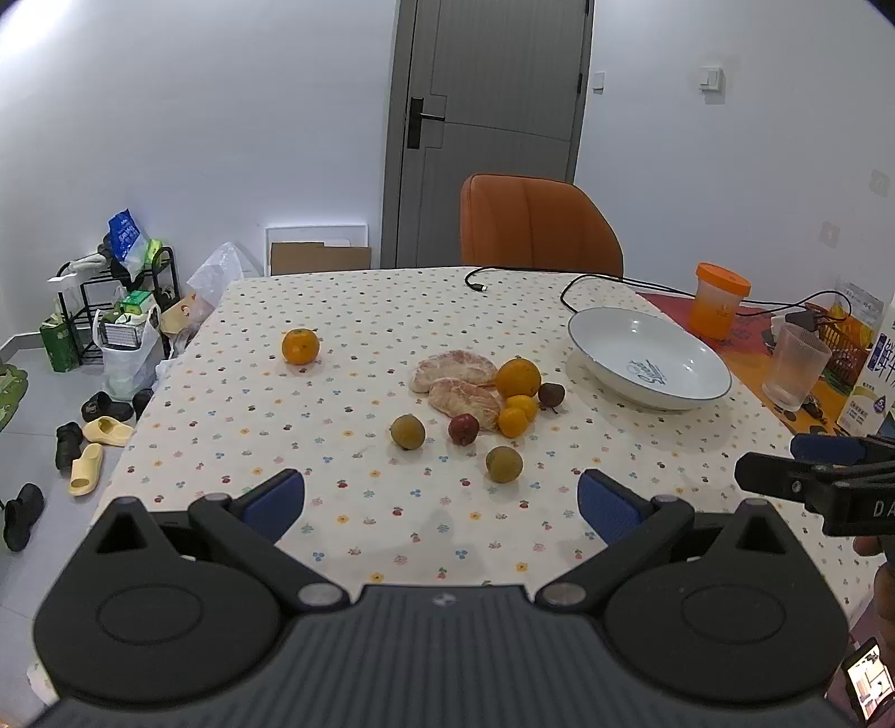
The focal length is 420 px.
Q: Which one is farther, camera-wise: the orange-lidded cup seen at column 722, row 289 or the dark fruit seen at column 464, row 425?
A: That would be the orange-lidded cup.
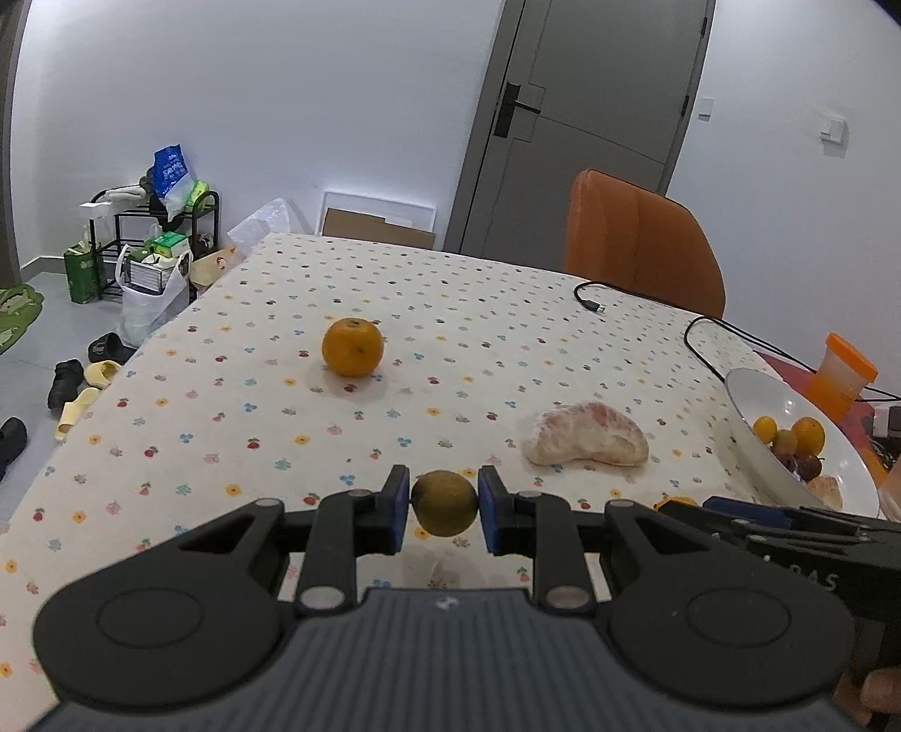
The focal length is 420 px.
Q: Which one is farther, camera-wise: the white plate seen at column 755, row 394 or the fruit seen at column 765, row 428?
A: That would be the white plate.
